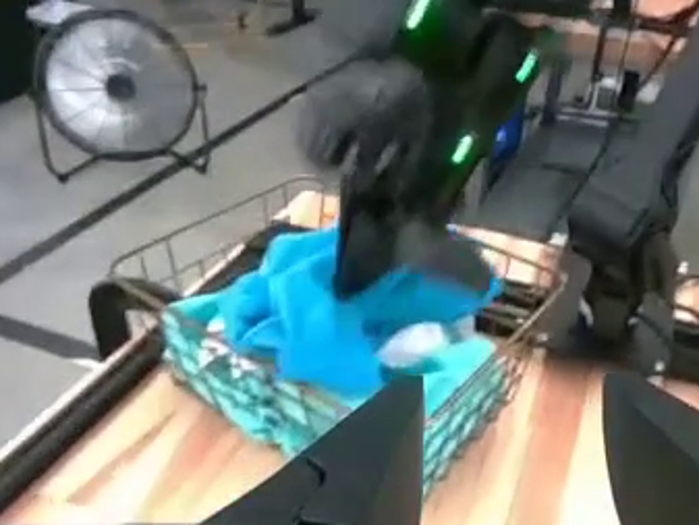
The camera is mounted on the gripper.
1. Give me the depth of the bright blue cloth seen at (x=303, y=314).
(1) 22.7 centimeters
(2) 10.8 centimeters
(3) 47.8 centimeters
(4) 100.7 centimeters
(3)
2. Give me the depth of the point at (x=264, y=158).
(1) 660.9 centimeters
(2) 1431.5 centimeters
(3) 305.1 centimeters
(3)
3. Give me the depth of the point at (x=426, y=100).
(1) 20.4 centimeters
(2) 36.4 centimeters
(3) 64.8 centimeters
(2)
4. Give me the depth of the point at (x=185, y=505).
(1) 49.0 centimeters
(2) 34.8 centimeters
(1)
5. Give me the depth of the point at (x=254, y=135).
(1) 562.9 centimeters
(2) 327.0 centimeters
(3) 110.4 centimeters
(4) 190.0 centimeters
(2)
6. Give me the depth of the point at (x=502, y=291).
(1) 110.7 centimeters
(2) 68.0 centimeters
(2)
